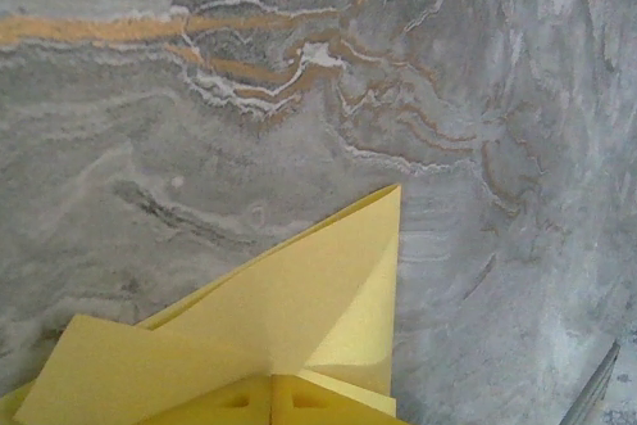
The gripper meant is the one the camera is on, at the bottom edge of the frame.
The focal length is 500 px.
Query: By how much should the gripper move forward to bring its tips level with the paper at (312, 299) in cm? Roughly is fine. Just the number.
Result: 1
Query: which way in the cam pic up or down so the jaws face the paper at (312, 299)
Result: up
